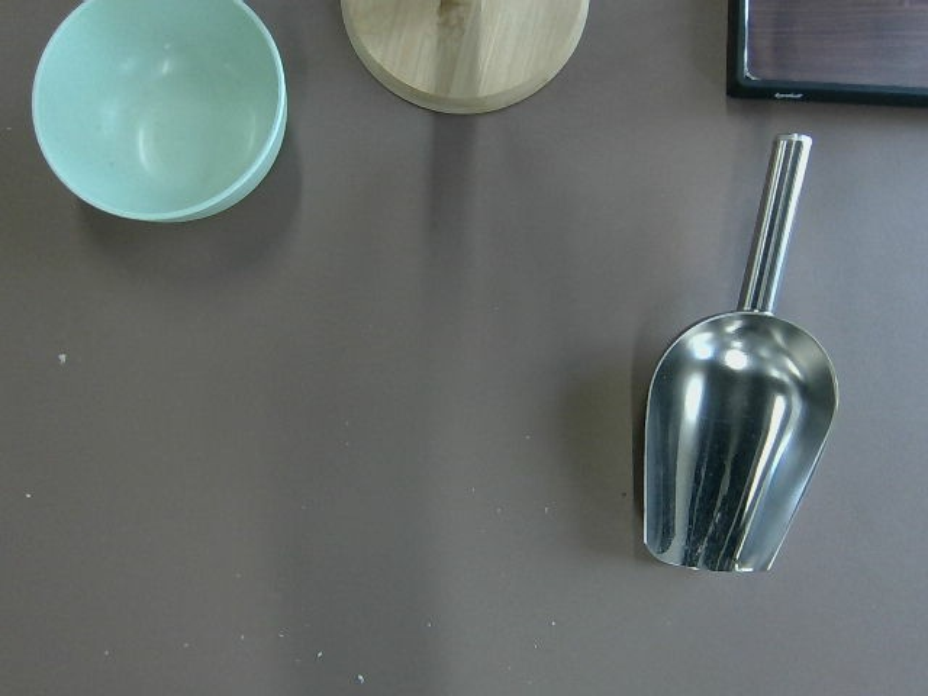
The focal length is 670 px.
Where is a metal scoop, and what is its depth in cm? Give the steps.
Pixel: (743, 398)
Opposite edges: (687, 331), (835, 385)
Size in the image = sqrt((835 - 687)^2 + (385 - 331)^2) = 158 px
Physical size: about 8.1 cm
Depth = focal length * physical size / size in the image = 670 * 8.1 / 158 = 34.3 cm
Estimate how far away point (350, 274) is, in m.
0.400
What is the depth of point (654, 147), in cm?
40.3
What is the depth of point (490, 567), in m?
0.384
